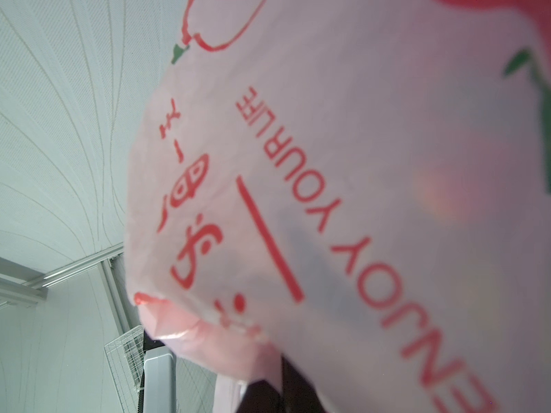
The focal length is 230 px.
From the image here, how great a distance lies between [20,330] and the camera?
2.175 ft

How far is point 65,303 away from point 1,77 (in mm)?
661

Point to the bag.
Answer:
(367, 179)

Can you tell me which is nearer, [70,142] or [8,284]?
[70,142]

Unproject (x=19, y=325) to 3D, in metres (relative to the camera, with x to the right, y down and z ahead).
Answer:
(-0.734, 0.318, 0.668)

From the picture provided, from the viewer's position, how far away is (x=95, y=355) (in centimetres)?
68.6

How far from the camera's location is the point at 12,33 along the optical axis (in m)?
0.29

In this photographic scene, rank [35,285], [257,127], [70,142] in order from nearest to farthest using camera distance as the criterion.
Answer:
[257,127], [70,142], [35,285]

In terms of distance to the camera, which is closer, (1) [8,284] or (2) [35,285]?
(1) [8,284]

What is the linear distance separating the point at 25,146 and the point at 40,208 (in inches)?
7.09

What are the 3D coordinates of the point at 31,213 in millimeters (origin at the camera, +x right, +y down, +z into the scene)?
(-536, 13, 509)

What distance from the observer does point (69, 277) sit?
2.448 ft

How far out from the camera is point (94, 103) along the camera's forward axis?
1.317 ft

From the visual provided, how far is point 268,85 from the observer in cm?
8.4

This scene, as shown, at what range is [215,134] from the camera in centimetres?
9.2

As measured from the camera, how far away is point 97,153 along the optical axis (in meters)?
0.48

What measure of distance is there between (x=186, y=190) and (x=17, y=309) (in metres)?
0.97

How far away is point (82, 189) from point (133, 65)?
315mm
